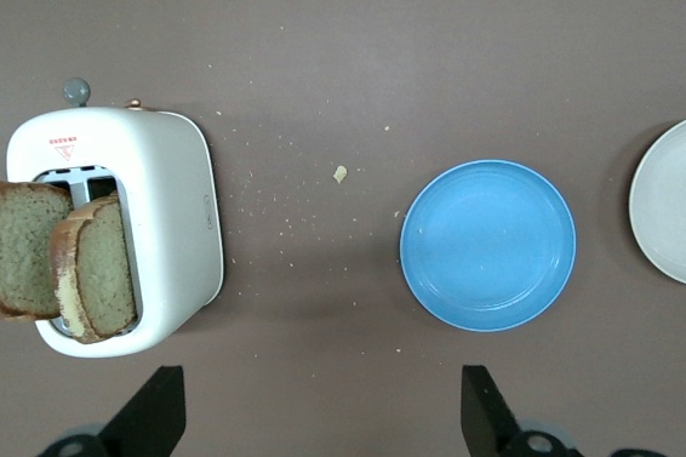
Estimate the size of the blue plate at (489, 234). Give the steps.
True size ≈ 19.8 cm
Edges: (400, 245), (575, 245)
Size in the image = 575 − 400 = 175 px
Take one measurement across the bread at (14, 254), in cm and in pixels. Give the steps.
True size ≈ 10.1 cm
Edges: (12, 319), (17, 183)
Size in the image = √((17 − 12)² + (319 − 183)²) = 136 px
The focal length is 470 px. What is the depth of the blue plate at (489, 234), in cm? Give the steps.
Distance = focal length × true size / size in the image = 470 × 19.8 / 175 = 53.2 cm
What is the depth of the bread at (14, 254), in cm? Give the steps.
Distance = focal length × true size / size in the image = 470 × 10.1 / 136 = 34.9 cm
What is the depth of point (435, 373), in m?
0.575
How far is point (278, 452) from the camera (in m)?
0.594
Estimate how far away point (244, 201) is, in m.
0.560
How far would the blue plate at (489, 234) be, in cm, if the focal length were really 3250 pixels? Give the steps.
Distance = focal length × true size / size in the image = 3250 × 19.8 / 175 = 367.7 cm
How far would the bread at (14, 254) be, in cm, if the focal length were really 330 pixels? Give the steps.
Distance = focal length × true size / size in the image = 330 × 10.1 / 136 = 24.5 cm
